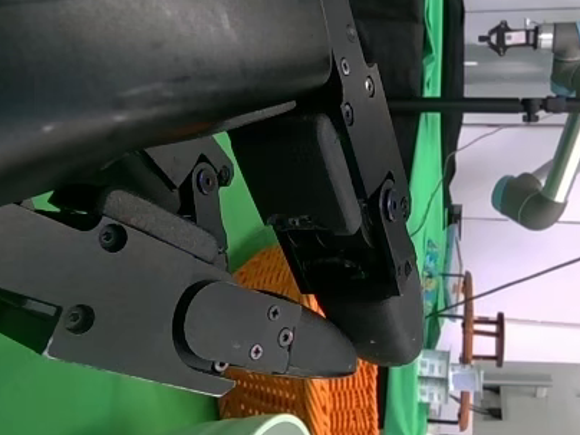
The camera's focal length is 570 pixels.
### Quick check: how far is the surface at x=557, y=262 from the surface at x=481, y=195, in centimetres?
Around 41.3 centimetres, point to point.

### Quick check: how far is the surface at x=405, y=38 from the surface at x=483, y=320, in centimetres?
Around 76.1 centimetres, point to point.

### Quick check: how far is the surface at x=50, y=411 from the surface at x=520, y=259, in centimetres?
Around 219.7 centimetres, point to point.

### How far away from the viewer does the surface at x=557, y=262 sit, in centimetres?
The camera is 213.6 centimetres from the surface at x=557, y=262.

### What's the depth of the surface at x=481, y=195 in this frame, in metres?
2.132 metres or so.

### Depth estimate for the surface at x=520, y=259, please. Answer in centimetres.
Somewhere near 218.2 centimetres.

